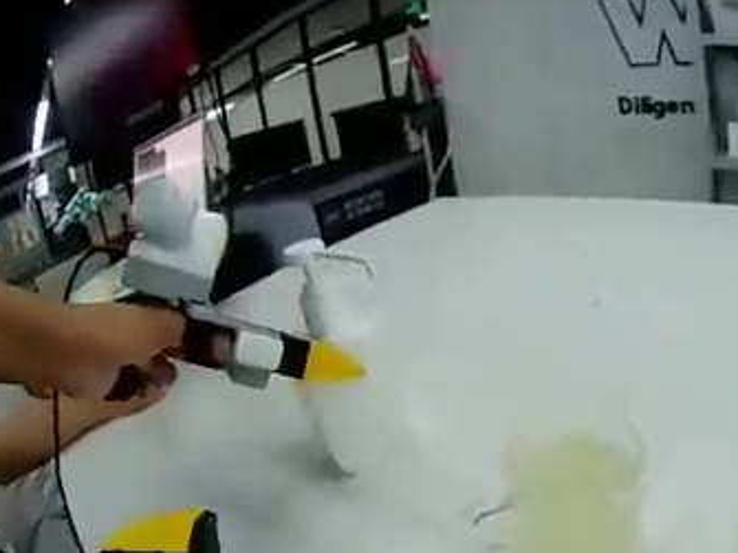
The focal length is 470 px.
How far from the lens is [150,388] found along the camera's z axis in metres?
0.317

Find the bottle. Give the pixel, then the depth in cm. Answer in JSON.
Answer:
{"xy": [340, 415], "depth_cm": 34.6}

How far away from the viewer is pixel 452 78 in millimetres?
2829

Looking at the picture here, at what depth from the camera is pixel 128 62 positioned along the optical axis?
746 millimetres

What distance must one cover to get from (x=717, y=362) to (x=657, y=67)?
2.489m

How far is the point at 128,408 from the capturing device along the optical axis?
576mm

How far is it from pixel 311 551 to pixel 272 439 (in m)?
0.163

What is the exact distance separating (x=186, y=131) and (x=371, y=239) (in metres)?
0.503

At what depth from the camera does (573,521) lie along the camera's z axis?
0.205m

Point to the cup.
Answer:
[569, 503]

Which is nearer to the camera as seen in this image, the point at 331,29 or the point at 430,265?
the point at 430,265

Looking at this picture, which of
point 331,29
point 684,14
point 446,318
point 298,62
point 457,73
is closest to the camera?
point 446,318

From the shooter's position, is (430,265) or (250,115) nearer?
(430,265)

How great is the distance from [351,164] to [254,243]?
889 millimetres

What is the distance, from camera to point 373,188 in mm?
2763

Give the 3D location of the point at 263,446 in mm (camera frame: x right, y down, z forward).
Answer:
(-114, 169, 447)

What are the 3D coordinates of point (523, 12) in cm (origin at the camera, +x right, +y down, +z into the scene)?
(84.0, -162.8, 239.3)

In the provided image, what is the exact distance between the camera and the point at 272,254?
9.454ft

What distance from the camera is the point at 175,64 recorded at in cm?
71.5
